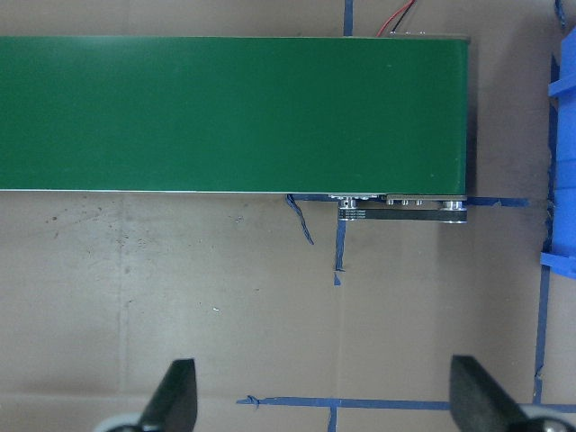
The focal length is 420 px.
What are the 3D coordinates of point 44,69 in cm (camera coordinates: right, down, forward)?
(-24.0, -14.3, 40.8)

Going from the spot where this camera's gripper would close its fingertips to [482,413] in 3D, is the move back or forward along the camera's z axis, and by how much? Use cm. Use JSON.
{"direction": "back", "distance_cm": 4.0}

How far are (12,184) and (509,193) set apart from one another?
0.530 metres

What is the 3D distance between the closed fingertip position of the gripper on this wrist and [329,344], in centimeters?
34.1

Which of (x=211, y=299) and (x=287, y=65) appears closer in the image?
(x=287, y=65)

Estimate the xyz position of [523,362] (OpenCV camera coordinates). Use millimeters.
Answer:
(272, 171, 487)

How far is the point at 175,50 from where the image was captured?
407 mm

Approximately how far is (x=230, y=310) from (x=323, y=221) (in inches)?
5.87

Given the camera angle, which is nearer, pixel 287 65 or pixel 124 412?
pixel 287 65

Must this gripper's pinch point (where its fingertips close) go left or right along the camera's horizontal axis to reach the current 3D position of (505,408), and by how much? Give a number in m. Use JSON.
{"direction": "right", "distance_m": 0.046}

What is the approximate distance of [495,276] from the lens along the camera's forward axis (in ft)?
1.585

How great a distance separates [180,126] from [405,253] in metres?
0.283

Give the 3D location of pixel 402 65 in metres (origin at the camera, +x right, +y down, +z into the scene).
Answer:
(0.109, -0.146, 0.405)

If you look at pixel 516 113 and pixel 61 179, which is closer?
pixel 61 179

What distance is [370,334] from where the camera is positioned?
1.595ft

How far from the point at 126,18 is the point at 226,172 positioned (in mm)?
229

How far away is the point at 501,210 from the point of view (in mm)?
480

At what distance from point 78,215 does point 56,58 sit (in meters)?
0.172

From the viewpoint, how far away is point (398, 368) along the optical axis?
487 millimetres

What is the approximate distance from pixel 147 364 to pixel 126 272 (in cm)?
11.1

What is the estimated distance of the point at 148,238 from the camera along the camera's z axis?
19.00 inches

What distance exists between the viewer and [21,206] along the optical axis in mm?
482

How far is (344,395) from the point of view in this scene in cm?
48.9

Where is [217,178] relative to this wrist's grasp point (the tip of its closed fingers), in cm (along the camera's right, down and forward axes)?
(-8.3, -9.4, 24.9)

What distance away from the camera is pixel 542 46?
1.550ft
